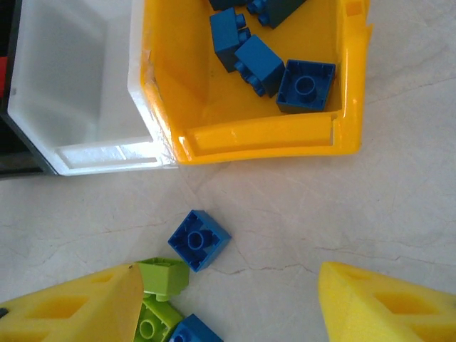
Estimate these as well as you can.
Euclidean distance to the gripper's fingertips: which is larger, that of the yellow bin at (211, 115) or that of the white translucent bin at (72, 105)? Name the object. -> the white translucent bin
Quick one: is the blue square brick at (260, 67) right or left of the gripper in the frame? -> right
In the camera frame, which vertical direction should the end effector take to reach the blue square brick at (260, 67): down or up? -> up
